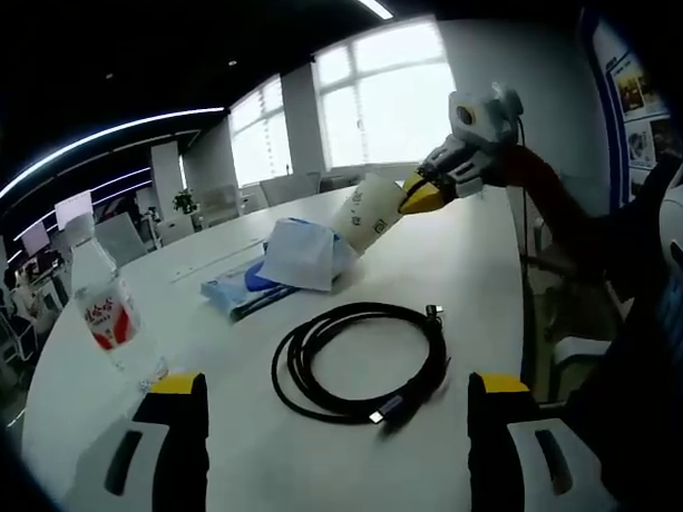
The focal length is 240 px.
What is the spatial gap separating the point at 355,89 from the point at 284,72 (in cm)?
146.0

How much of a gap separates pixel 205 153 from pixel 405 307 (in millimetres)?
6461

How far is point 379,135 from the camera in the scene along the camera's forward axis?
239.1 cm

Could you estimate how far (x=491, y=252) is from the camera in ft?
1.128

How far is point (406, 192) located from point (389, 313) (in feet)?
0.433

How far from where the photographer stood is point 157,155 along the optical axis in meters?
4.067

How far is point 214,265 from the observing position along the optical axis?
0.462m

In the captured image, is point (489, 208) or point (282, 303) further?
point (489, 208)

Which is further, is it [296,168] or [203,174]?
[203,174]

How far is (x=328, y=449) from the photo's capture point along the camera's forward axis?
110mm

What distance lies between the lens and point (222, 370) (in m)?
0.183

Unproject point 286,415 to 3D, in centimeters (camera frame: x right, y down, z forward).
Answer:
(-4.0, 11.5, 13.8)

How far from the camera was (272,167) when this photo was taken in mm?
3693

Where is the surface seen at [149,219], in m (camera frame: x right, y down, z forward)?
(-2.186, -0.439, 1.998)

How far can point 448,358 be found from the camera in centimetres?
16.6

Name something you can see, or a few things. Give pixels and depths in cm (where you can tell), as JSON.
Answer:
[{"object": "coiled black cable", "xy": [359, 363]}, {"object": "water bottle", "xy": [108, 313]}, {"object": "tissue packet", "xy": [303, 252], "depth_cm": 32.0}]

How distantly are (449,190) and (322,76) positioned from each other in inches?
130.79

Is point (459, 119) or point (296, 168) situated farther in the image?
point (296, 168)
